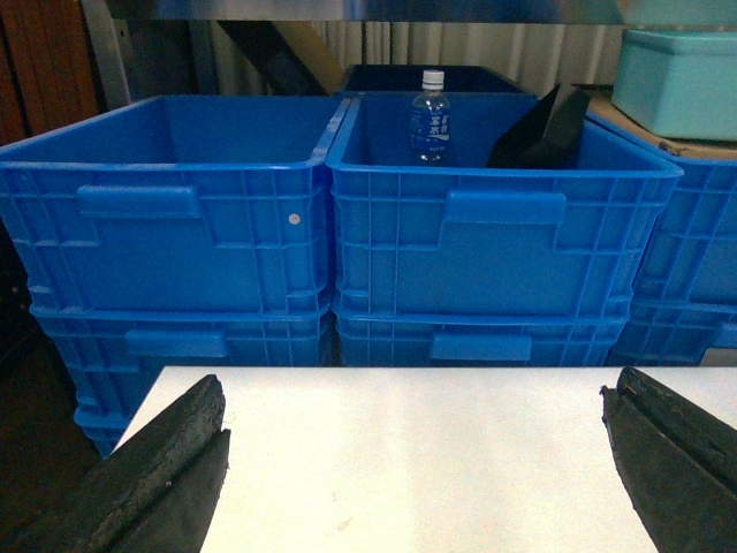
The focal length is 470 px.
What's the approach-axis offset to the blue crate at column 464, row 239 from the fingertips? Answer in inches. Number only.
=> 12.6
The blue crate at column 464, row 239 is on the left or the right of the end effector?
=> right
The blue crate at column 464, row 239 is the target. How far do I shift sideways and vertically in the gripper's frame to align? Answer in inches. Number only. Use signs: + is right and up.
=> [2.9, -4.4]
